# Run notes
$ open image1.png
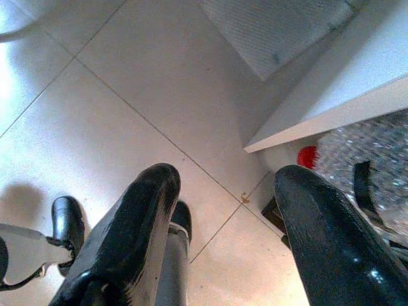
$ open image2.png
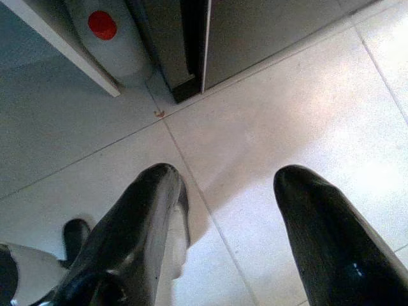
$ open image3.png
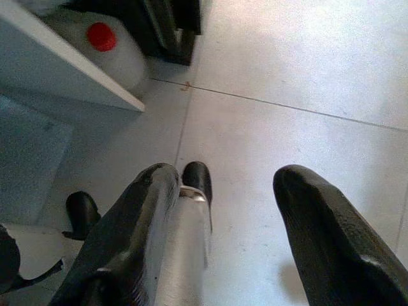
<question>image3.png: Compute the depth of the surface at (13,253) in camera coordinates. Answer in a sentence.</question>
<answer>The surface at (13,253) is at a depth of 12.6 inches.</answer>
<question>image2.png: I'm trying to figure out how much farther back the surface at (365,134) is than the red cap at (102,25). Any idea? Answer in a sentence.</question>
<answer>The depth of the surface at (365,134) exceeds that of the red cap at (102,25) by 9.6 inches.</answer>
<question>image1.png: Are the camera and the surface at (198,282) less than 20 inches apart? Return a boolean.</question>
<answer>false</answer>
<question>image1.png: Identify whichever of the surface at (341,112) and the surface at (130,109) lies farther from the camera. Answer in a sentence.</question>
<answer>Of the pair the surface at (341,112) and the surface at (130,109), the one farther out is the surface at (130,109).</answer>
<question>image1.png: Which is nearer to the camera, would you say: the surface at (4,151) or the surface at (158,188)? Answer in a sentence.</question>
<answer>Looking at the surface at (4,151) and the surface at (158,188), what sits nearer the lens is the surface at (158,188).</answer>
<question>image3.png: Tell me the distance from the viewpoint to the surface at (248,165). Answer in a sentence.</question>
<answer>The distance from the camera to the surface at (248,165) comes out to 24.9 inches.</answer>
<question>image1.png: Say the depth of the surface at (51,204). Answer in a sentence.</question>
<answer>Looking through the camera, the surface at (51,204) is about 25.1 inches away.</answer>
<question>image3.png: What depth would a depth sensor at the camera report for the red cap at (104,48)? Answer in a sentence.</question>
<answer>Along the camera's viewing axis, the red cap at (104,48) is 16.8 inches out.</answer>
